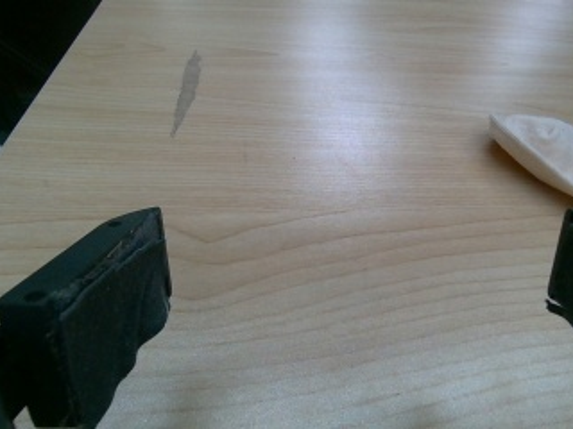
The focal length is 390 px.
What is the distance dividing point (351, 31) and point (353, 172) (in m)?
0.17

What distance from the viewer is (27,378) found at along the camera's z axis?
0.06m

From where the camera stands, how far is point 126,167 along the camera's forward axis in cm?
17.4

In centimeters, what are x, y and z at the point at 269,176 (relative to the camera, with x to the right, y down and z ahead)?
(-0.7, -1.7, 17.6)

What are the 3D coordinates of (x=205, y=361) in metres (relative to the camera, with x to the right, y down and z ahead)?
(-0.024, 0.044, 0.118)

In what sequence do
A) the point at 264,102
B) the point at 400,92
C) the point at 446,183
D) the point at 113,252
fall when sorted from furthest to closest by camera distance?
the point at 400,92, the point at 264,102, the point at 446,183, the point at 113,252

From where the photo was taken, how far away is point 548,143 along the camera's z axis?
18.6cm

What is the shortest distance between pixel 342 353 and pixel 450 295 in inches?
1.85

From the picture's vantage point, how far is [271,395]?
112mm

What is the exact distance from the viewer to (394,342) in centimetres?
12.4

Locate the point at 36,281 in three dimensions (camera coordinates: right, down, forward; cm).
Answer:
(-3.7, 1.0, 6.1)

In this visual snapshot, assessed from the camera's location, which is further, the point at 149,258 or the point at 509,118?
the point at 509,118

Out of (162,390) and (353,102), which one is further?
(353,102)

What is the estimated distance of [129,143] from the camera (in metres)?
0.18

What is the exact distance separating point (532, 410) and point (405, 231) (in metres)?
0.07

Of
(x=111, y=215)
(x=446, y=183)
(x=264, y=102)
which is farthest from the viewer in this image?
(x=264, y=102)

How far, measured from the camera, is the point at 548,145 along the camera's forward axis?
18.6cm

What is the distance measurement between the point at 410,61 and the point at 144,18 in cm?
19.0

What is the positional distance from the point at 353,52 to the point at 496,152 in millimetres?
126

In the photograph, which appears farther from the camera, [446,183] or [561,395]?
[446,183]

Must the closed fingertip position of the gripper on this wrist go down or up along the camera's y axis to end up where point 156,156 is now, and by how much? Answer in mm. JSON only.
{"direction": "up", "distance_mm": 34}

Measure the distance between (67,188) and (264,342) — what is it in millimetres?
104

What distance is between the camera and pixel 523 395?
113mm

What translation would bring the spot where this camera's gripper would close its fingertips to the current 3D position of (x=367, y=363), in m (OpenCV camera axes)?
(0.006, 0.039, 0.007)

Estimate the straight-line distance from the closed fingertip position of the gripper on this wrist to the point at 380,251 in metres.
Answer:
0.04

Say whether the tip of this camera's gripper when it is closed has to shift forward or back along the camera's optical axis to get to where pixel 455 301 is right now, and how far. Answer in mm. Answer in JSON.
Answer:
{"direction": "forward", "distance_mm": 24}

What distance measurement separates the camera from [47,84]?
214mm
